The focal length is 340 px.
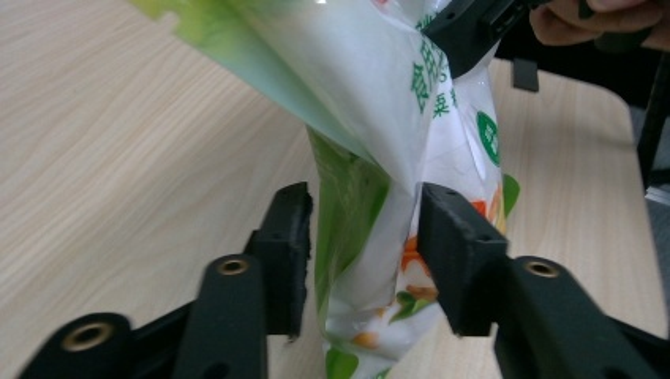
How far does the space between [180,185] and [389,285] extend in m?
0.153

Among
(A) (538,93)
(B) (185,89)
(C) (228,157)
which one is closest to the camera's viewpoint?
(C) (228,157)

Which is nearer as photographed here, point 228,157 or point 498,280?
point 498,280

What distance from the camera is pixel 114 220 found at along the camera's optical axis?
18.5 centimetres

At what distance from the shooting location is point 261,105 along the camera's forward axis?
0.249 m

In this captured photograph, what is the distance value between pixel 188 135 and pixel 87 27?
178 mm

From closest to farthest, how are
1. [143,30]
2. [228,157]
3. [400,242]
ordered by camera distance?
1. [400,242]
2. [228,157]
3. [143,30]

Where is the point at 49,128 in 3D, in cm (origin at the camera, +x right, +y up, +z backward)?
(-18.8, 4.0, -22.4)

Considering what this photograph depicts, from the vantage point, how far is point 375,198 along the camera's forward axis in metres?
0.085

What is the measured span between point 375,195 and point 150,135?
196 mm

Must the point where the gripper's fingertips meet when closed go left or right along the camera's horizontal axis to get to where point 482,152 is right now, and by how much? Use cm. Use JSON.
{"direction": "right", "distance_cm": 3.8}

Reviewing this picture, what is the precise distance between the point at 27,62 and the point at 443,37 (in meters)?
0.316

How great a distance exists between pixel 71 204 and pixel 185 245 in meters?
0.073

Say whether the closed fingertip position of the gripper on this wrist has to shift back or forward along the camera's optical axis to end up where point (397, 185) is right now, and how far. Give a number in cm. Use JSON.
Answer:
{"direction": "back", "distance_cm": 3.1}

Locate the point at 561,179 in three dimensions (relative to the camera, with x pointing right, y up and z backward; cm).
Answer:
(14.8, 0.7, -22.3)

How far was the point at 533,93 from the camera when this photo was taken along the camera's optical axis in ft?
0.916

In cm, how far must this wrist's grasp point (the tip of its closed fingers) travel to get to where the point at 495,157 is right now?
5.2

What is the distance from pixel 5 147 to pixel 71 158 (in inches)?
1.70

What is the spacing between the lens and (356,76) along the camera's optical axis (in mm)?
67

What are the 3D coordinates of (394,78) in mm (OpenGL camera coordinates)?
(13, 24, -75)

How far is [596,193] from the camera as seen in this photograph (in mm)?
217

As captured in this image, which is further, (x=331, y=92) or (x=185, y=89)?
(x=185, y=89)

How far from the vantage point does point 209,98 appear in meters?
0.251

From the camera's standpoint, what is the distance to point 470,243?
0.234 ft

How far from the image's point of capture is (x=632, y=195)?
21.9 centimetres

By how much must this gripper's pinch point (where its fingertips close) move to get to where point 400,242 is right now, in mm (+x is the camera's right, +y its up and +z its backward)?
(7, -6, 24)

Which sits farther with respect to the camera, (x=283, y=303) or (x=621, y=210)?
(x=621, y=210)
